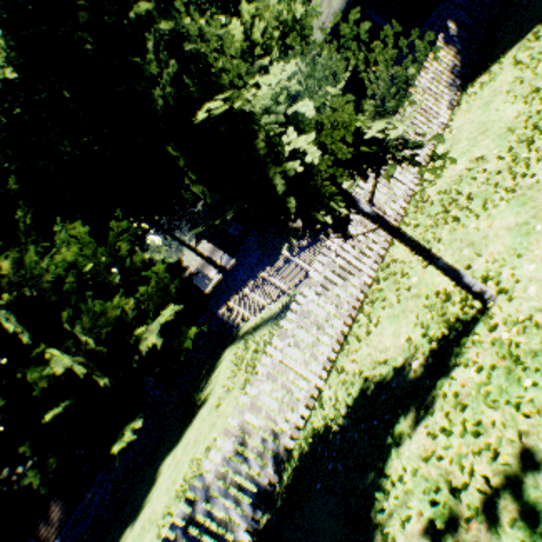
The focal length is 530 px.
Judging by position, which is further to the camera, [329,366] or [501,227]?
[329,366]

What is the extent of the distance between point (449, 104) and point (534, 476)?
10647mm

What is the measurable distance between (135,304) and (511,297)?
68.2 ft

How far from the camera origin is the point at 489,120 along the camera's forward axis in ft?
34.1

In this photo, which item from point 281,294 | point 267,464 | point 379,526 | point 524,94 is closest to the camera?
point 379,526

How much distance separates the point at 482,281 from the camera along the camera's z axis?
700 cm

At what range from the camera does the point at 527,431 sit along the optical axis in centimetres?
519

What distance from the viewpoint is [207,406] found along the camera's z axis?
21516 millimetres

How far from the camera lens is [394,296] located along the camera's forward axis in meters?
9.84

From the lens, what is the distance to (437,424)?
634 centimetres

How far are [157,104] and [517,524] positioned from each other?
4.72 m

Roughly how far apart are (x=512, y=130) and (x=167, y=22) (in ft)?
21.8

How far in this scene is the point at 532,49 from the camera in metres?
10.3

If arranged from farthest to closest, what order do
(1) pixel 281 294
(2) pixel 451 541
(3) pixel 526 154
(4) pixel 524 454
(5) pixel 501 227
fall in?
1. (1) pixel 281 294
2. (3) pixel 526 154
3. (5) pixel 501 227
4. (2) pixel 451 541
5. (4) pixel 524 454

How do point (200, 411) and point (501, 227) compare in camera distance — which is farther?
point (200, 411)

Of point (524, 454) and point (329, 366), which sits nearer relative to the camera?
point (524, 454)

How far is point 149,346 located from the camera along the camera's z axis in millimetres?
23138

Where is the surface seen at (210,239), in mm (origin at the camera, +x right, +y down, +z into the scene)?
(-5467, -3229, 50151)

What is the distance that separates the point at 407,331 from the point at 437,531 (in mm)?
3222

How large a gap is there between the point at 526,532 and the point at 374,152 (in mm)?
3897

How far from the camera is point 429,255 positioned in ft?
21.2

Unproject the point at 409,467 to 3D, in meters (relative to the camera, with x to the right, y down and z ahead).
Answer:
(1.57, 2.14, 6.42)

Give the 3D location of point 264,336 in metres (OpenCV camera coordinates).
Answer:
(-0.18, 2.08, 19.16)
